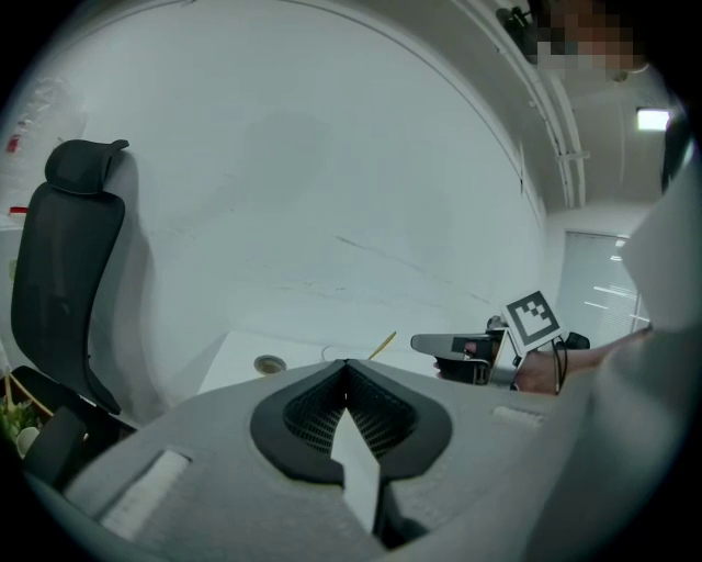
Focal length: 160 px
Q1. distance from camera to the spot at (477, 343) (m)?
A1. The spot at (477, 343) is at a depth of 0.168m.

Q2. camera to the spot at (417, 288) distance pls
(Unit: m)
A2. The picture puts the spot at (417, 288) at a depth of 0.572m.

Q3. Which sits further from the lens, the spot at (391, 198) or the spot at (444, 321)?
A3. Between the spot at (444, 321) and the spot at (391, 198), the one lying at greater depth is the spot at (444, 321).

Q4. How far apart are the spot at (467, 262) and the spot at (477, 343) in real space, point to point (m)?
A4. As the crow flies, the spot at (467, 262) to the spot at (477, 343) is 0.657m.

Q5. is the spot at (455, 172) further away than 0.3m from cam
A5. yes

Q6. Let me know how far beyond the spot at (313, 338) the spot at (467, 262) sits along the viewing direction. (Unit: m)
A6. The spot at (467, 262) is more remote from the camera than the spot at (313, 338) by 0.222m.

